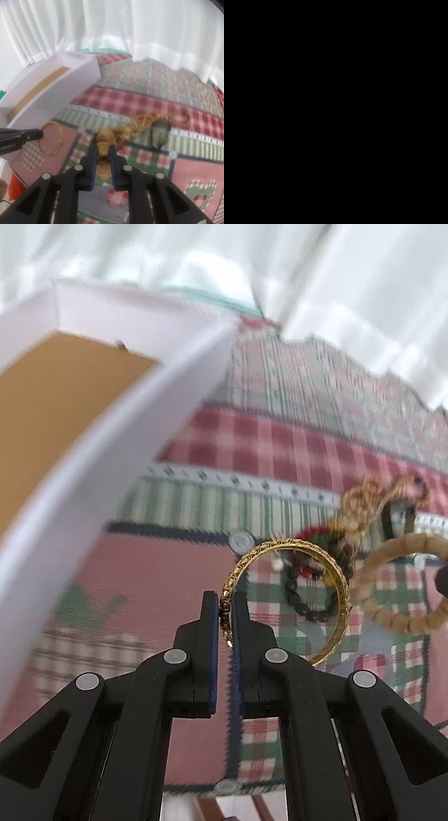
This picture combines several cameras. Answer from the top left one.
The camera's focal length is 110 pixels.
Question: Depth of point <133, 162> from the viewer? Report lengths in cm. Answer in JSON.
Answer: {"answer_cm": 21.0}

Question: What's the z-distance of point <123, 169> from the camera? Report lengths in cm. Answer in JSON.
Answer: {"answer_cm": 7.2}

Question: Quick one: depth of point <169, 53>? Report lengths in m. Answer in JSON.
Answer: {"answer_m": 0.358}

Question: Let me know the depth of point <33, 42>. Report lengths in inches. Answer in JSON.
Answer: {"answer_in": 21.5}

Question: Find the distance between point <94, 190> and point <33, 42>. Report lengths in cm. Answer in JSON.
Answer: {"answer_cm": 103.1}

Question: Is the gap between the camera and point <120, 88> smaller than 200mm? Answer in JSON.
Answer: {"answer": false}

